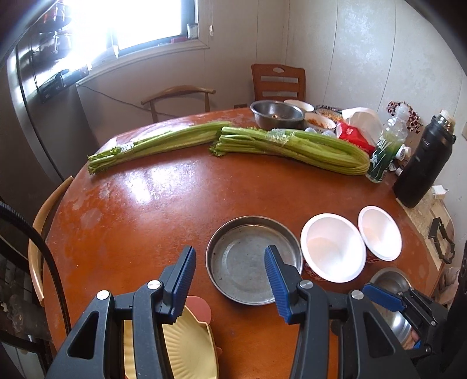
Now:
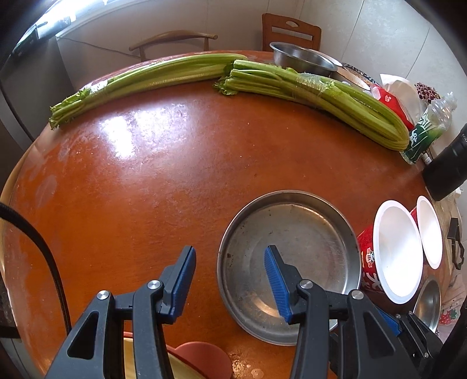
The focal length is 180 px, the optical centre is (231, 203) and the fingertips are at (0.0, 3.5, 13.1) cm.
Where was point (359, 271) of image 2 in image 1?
[301, 267]
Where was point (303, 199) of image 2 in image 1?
[261, 221]
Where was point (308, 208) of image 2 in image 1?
[264, 226]
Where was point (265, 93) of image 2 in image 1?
[244, 151]
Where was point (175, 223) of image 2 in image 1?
[185, 238]
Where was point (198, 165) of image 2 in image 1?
[198, 205]
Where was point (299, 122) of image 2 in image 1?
[267, 170]
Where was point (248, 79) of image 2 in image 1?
[232, 142]
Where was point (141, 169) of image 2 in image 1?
[163, 208]
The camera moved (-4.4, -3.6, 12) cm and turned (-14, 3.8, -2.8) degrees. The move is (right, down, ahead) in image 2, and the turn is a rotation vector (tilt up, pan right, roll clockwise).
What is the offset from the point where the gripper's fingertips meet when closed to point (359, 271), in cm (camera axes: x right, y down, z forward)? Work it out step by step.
Same point in image 1: (301, 267)
Lens distortion: too large to triangulate
Depth by eye: about 13.1 cm
Right of the camera: about 12.3 cm
Down from the camera: about 6.5 cm
From the fingertips = (right, down, depth) - fingertips = (12.3, 6.5, 13.1) - (0.0, 3.5, 13.1) = (12.3, 3.0, 0.0) cm
Would the fingertips close on that exact spot? no
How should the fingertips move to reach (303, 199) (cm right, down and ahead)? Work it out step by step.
Same point in image 1: (261, 221)
Lens distortion: too large to triangulate
Depth by eye: about 16.6 cm
Right of the camera: about 7.0 cm
Down from the camera: about -0.4 cm
From the fingertips = (right, down, depth) - fingertips = (7.0, -0.4, 16.6) - (0.0, 3.5, 13.1) = (7.0, -3.9, 3.5) cm
Would the fingertips close on that exact spot? no
